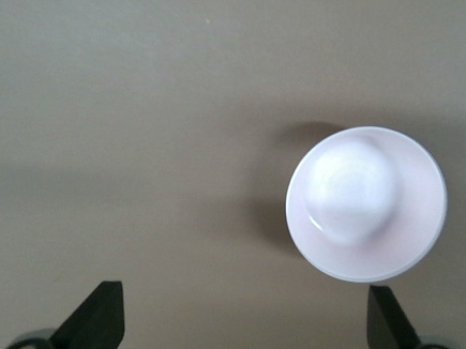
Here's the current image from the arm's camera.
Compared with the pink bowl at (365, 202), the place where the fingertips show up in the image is lower.
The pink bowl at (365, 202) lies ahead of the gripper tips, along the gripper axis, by 182 millimetres.
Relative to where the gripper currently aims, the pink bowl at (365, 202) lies 88 millimetres to the right and 4 millimetres up.
